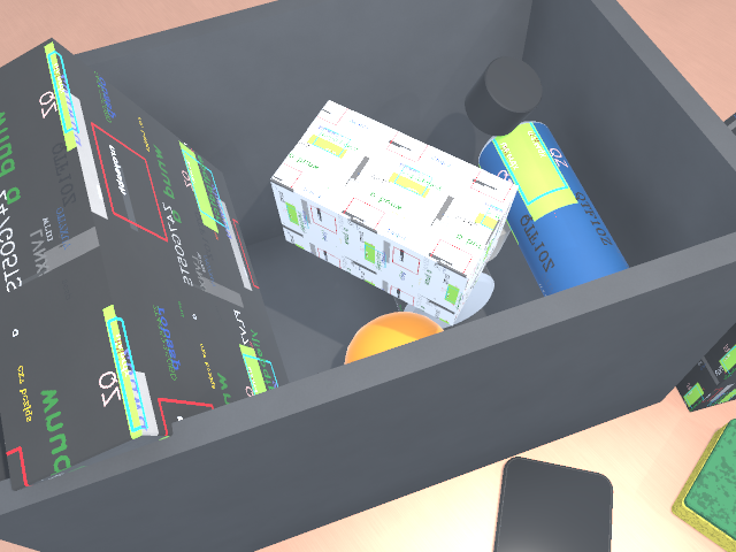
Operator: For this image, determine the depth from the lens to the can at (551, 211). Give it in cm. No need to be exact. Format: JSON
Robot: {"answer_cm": 40}
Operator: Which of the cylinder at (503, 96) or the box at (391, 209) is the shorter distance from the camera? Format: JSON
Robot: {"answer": "box"}
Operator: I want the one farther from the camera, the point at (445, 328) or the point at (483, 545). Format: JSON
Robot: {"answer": "point at (445, 328)"}
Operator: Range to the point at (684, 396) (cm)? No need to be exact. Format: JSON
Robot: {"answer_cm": 47}
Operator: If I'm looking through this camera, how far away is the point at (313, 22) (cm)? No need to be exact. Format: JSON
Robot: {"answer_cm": 41}
